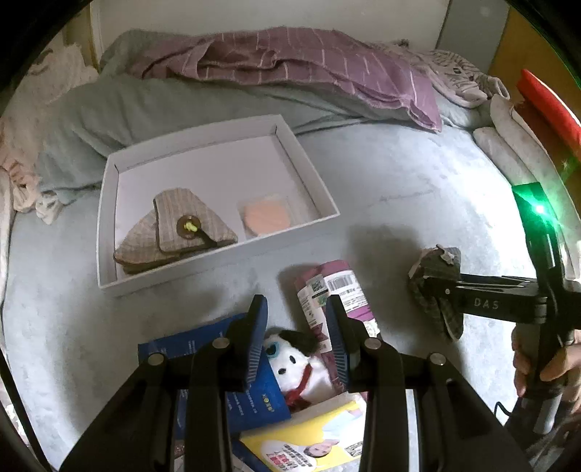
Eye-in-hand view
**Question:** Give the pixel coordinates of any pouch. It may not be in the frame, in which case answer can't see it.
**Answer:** (x=439, y=261)

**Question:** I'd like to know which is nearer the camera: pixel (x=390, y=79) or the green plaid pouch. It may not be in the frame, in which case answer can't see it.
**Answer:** can't see it

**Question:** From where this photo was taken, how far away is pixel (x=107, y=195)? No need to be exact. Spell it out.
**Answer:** twenty centimetres

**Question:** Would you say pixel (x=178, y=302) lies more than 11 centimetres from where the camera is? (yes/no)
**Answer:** yes

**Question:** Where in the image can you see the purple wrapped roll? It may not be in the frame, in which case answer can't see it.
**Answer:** (x=338, y=286)

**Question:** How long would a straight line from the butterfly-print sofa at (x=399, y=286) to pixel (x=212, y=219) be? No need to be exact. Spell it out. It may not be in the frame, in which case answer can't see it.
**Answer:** can't see it

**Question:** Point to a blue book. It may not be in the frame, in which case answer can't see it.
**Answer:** (x=188, y=344)

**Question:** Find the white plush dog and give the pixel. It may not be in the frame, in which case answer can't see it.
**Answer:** (x=302, y=363)

